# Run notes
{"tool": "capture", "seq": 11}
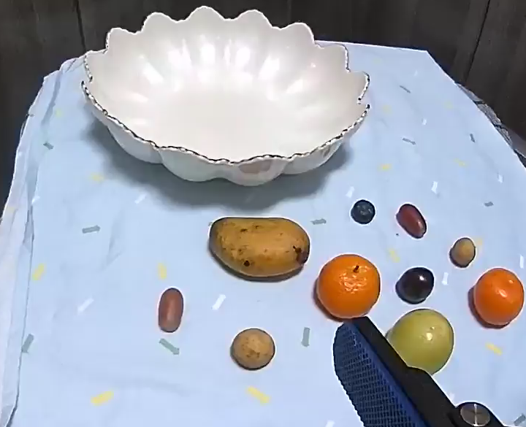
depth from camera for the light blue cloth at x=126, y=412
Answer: Looks like 0.25 m.
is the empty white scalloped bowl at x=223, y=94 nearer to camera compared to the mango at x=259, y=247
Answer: Nope
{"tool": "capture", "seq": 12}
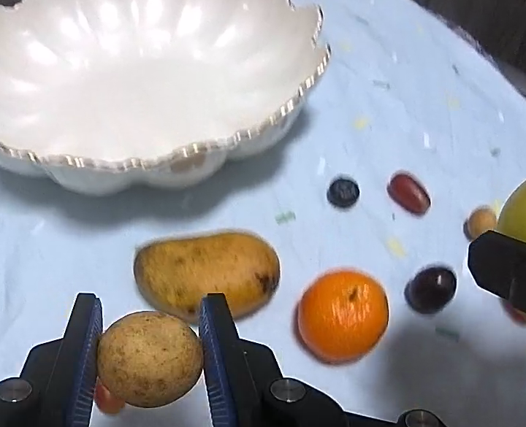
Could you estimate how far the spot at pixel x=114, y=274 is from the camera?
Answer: Around 0.24 m.
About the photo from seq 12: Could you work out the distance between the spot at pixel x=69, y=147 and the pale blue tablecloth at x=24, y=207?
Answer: I get 0.06 m.
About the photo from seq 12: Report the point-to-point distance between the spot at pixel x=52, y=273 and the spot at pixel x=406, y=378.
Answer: Looks like 0.21 m.
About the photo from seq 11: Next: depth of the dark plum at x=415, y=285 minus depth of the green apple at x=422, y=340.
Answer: 0.05 m farther.
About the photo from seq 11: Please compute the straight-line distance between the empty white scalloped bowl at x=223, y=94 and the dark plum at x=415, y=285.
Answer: About 0.30 m.
